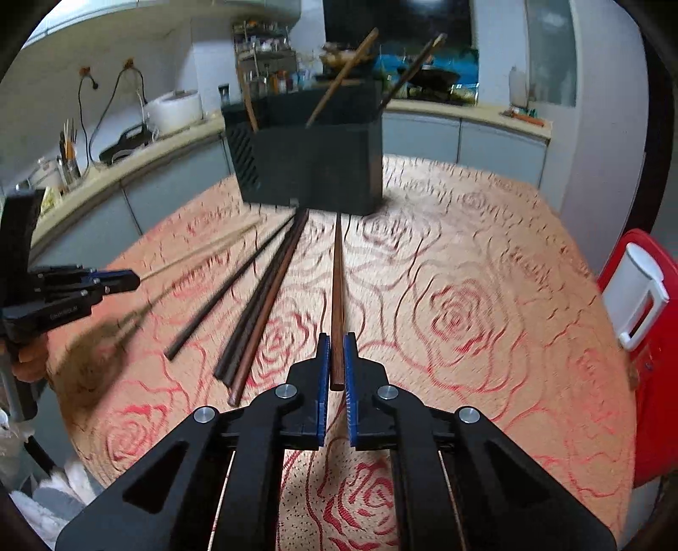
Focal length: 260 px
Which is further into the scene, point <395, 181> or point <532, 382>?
point <395, 181>
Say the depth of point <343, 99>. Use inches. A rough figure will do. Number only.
10
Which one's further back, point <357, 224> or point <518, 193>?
point <518, 193>
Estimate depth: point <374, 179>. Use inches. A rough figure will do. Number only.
12
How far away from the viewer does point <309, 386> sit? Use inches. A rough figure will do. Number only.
3
